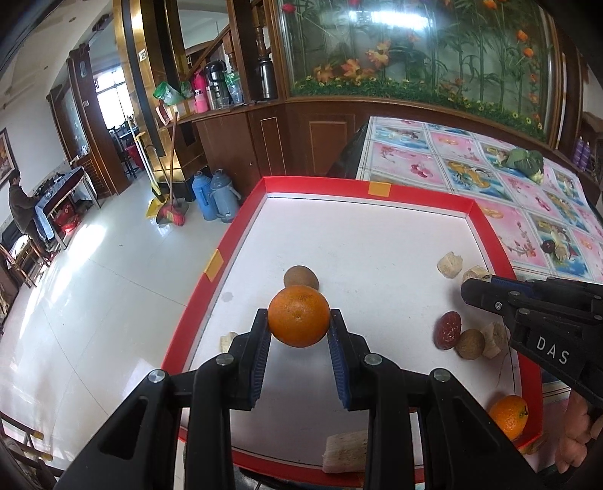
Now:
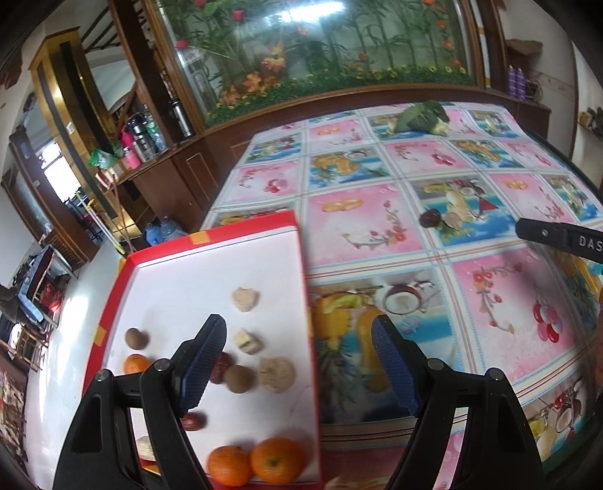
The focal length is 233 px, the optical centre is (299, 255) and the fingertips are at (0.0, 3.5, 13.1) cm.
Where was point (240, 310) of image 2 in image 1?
[444, 275]
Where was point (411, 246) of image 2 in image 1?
[540, 262]
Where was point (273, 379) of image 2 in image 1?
[500, 342]
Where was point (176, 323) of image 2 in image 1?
[368, 276]
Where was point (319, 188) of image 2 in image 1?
[464, 189]
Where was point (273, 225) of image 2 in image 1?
[453, 207]
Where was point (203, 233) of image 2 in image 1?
[384, 185]
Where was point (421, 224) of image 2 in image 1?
[542, 248]
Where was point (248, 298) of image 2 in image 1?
[459, 264]
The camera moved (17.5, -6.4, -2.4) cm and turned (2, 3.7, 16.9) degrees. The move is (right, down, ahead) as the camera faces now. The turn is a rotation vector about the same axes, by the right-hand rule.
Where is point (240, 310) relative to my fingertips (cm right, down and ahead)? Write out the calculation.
Match in image 1: (444, 275)
Lens distortion: too large to triangulate
Depth by eye ≈ 20.7 cm
Right of the camera ≈ -5.5 cm
Down from the camera ≈ 5.1 cm
From the fingertips = (right, down, depth) - fingertips = (-5.5, 5.1, 20.7) - (0.0, 3.5, 13.1) = (-5.5, 1.6, 7.6) cm
If I closed now, would that point be between the fingertips? no
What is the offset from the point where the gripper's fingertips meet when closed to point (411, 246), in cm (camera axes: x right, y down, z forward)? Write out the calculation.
Match in image 1: (540, 262)
Lens distortion: too large to triangulate
Depth by eye ≈ 21.9 cm
Right of the camera ≈ 11.5 cm
Down from the camera ≈ -0.9 cm
From the fingertips = (right, down, depth) - fingertips = (11.5, -0.9, 21.9) - (0.0, 3.5, 13.1) = (11.5, -4.4, 8.8) cm
If I closed now, would that point be between the fingertips? no
